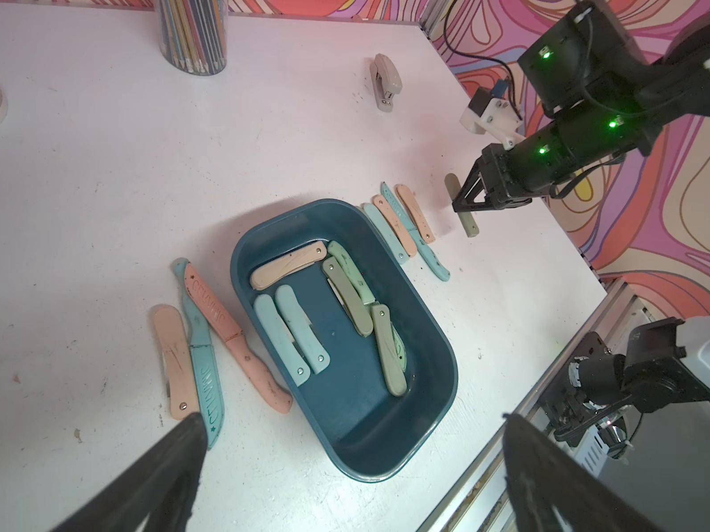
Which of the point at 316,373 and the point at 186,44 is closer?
the point at 316,373

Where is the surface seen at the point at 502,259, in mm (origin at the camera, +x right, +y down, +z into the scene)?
(245, -10, 502)

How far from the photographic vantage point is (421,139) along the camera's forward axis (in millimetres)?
544

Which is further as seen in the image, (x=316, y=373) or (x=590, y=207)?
(x=590, y=207)

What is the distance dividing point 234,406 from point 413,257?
0.280m

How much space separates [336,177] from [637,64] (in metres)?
0.318

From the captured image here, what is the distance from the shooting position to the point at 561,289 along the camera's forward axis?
53.5 cm

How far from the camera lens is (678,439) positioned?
49.9 centimetres

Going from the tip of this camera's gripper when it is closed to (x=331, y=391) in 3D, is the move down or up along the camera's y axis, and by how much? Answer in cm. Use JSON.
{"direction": "down", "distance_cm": 7.3}

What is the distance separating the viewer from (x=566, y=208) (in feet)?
2.150

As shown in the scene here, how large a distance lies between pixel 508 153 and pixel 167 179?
1.296ft

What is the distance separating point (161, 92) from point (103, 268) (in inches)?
9.00

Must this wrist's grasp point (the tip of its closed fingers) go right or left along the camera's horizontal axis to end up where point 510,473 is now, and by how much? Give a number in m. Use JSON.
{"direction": "right", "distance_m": 0.048}

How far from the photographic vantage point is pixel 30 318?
0.242m

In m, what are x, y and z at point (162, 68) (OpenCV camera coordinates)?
(-0.254, -0.244, 0.383)

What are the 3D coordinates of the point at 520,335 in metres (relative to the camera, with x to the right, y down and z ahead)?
(0.248, 0.098, 0.453)

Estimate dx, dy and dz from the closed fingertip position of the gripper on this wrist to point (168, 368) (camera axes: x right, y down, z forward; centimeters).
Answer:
(-16.3, 3.6, 16.5)

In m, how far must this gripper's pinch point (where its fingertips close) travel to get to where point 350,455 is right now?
0.225

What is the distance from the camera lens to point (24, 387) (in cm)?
22.6

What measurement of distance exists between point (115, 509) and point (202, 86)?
0.465 meters

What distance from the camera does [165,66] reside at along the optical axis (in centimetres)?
38.7

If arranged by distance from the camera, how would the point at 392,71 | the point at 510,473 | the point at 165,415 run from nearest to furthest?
the point at 510,473
the point at 165,415
the point at 392,71

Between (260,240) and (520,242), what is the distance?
0.459m

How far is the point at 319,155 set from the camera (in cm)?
43.5

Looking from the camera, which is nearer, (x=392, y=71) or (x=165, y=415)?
(x=165, y=415)

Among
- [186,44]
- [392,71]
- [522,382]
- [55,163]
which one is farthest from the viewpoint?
[392,71]

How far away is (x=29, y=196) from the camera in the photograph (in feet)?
0.896
